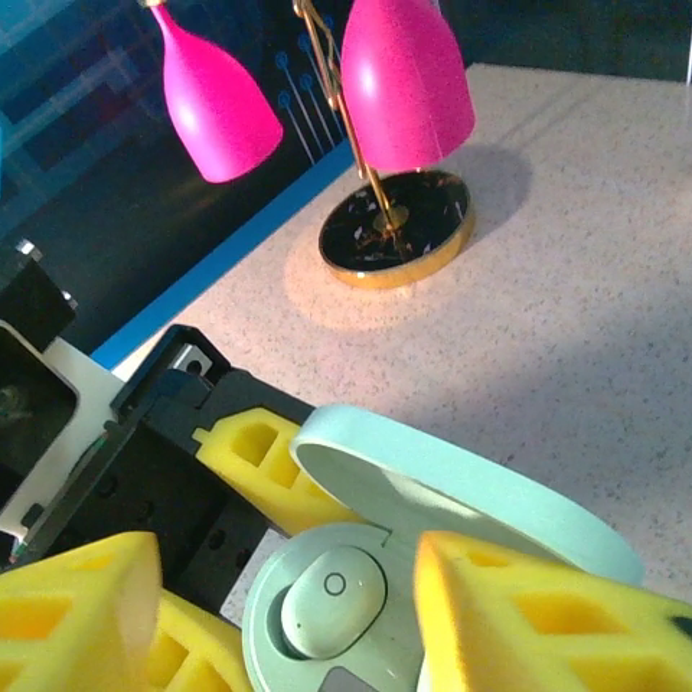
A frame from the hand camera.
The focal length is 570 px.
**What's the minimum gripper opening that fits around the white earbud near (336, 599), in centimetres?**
1.5 cm

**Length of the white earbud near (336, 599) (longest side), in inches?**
0.8 in

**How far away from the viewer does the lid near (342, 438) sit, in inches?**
3.6 in

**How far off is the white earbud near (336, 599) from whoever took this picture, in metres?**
0.102 m

